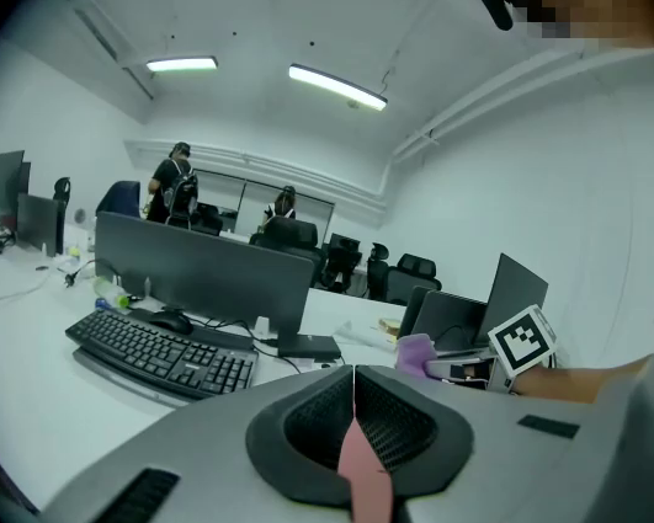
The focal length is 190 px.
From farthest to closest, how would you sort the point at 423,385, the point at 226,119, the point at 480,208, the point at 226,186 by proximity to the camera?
the point at 226,186 > the point at 226,119 > the point at 480,208 > the point at 423,385

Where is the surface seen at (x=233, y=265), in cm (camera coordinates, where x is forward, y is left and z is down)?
(50.2, 26.2, 0.8)

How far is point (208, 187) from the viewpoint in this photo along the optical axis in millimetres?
3313

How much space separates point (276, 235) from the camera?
4.009 feet

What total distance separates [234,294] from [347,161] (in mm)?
3183

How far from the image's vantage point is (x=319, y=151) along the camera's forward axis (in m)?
2.983

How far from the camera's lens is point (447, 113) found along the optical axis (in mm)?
1508

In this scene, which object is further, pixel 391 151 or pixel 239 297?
pixel 391 151

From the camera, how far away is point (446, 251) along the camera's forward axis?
69.83 inches

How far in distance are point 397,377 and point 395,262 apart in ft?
9.394

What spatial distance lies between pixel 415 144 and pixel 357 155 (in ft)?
3.332

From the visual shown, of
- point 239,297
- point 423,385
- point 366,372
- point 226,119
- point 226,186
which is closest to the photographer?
point 423,385

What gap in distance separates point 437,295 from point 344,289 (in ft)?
7.672

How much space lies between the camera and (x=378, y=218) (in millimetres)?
3632

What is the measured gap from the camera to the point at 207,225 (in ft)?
7.668

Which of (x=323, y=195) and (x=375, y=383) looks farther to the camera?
(x=323, y=195)

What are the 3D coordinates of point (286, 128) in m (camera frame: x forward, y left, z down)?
(2.865, 0.745, -2.285)

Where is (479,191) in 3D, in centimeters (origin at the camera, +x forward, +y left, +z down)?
(145.2, -150.6, -74.5)

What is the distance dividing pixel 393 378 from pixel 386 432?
0.028 meters

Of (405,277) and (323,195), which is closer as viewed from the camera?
(405,277)

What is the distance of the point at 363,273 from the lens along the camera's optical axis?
325.9cm

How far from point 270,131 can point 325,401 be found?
12.291ft

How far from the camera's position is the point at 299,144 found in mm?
2937
